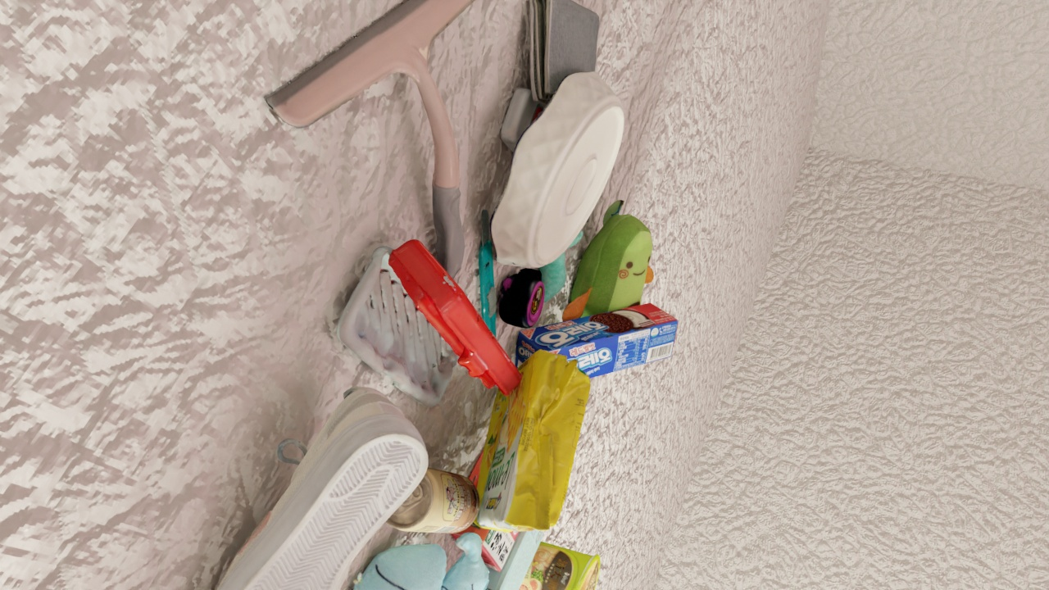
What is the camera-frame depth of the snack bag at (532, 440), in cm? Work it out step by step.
Edges: (549, 352), (507, 531)
Real size across the line of sight ≈ 18.2 cm
Size in the image = √((549 − 507)² + (531 − 352)²) = 184 px
Focal length ≈ 750 px
Depth = focal length × real size / size in the image = 750 × 18.2 / 184 = 74.2 cm
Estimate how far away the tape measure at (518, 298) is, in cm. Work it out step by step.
Edges: (522, 268), (522, 328)
Real size across the line of sight ≈ 6.3 cm
Size in the image = 328 − 268 = 60 px
Depth = focal length × real size / size in the image = 750 × 6.3 / 60 = 78.8 cm
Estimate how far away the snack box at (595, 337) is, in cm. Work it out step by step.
Edges: (515, 362), (677, 328)
Real size across the line of sight ≈ 20.0 cm
Size in the image = √((677 − 515)² + (362 − 328)²) = 166 px
Depth = focal length × real size / size in the image = 750 × 20.0 / 166 = 90.4 cm
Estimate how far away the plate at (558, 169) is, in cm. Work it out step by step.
Edges: (596, 72), (500, 264)
Real size across the line of sight ≈ 21.1 cm
Size in the image = √((596 − 500)² + (264 − 72)²) = 215 px
Depth = focal length × real size / size in the image = 750 × 21.1 / 215 = 73.6 cm
